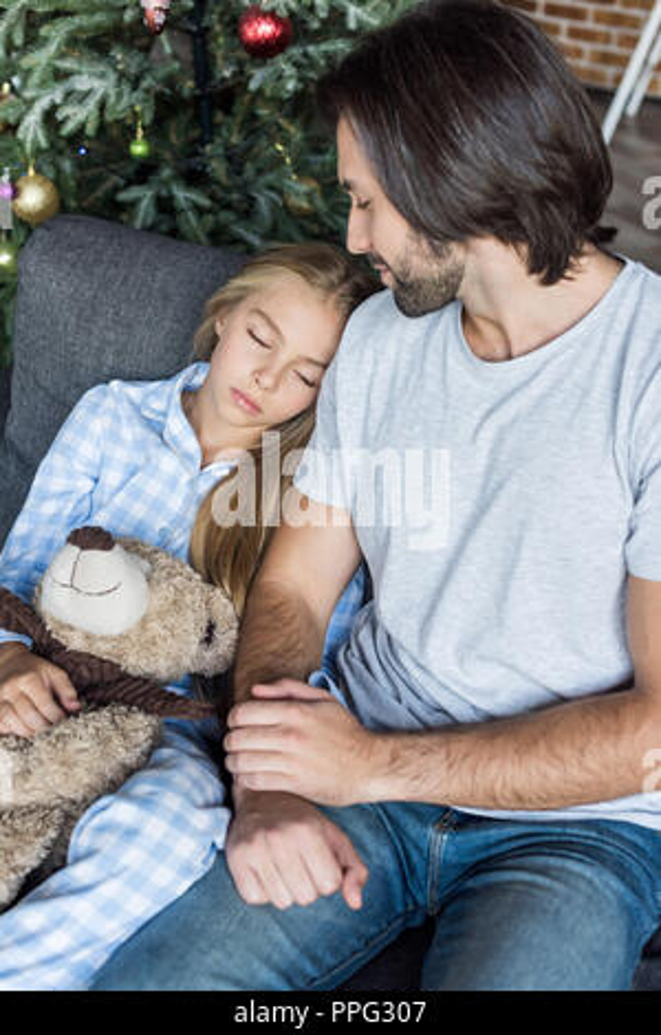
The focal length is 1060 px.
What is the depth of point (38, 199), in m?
2.092
